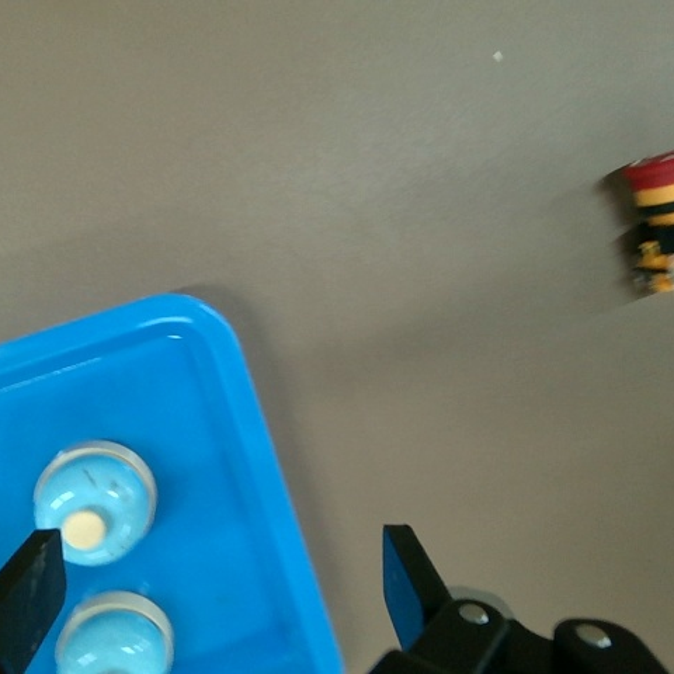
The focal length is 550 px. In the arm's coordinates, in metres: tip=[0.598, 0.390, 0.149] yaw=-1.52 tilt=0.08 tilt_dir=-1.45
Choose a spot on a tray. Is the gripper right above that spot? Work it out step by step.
Tray: at (229, 407)
Going straight down, the gripper lands at: (217, 415)
Gap right in the image ≈ 0.007 m
Gap up in the image ≈ 0.010 m
Image right, in the arm's axes = (cos(yaw), sin(yaw)) = (cos(-1.52), sin(-1.52)) = (0.051, -0.999)
Image up, in the arm's axes = (-sin(yaw), cos(yaw)) = (0.999, 0.051)
Move = gap right × image right + gap up × image up = 0.007 × (0.051, -0.999) + 0.010 × (0.999, 0.051) = (0.010, -0.006) m
New position = tip + move = (0.598, 0.390) + (0.010, -0.006) = (0.608, 0.384) m
Length of the move = √(0.010² + (-0.006)²) = 0.012 m
Lined up (within 0.02 m)? 0.012 < 0.02, so yes
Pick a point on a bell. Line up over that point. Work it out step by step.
Bell: at (94, 500)
Going straight down, the gripper lands at: (217, 415)
Gap right in the image ≈ -0.064 m
Gap up in the image ≈ -0.035 m
Image right, in the arm's axes = (cos(yaw), sin(yaw)) = (cos(-1.52), sin(-1.52)) = (0.051, -0.999)
Image up, in the arm's axes = (-sin(yaw), cos(yaw)) = (0.999, 0.051)
Move = gap right × image right + gap up × image up = -0.064 × (0.051, -0.999) + (-0.035) × (0.999, 0.051) = (-0.038, 0.062) m
New position = tip + move = (0.598, 0.390) + (-0.038, 0.062) = (0.560, 0.452) m
Length of the move = √((-0.038)² + 0.062²) = 0.073 m
Lined up to begin with (within 0.02 m)? 0.073 ≥ 0.02, so no
